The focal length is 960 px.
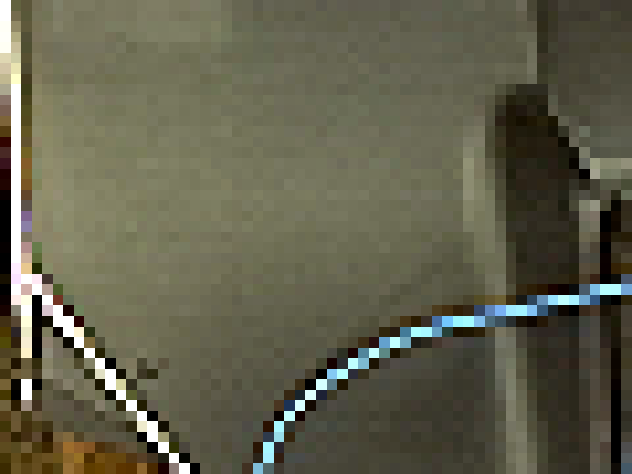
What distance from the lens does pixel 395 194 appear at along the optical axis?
41.2 cm

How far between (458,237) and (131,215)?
0.137 m

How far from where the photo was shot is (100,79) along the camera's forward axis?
412 millimetres

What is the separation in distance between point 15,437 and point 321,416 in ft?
1.238

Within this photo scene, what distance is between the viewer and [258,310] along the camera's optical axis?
40.5cm

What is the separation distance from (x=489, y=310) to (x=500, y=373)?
0.027 meters

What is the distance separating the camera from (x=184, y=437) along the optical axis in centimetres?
39.8

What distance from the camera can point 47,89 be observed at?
41.0cm

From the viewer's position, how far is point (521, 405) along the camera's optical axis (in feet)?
1.311

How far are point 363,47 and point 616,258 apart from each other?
0.470 ft

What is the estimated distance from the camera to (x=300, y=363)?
1.318ft

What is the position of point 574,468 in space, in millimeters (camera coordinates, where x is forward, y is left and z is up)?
(392, -107, -96)

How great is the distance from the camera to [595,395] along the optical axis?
0.392m

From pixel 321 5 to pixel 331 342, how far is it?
0.147 m

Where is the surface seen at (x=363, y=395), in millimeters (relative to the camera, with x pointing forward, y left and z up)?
(400, -21, -65)

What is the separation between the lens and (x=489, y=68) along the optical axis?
420 mm

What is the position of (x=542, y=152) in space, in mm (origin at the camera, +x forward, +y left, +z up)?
(413, -101, 37)

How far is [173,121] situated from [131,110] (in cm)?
1.8
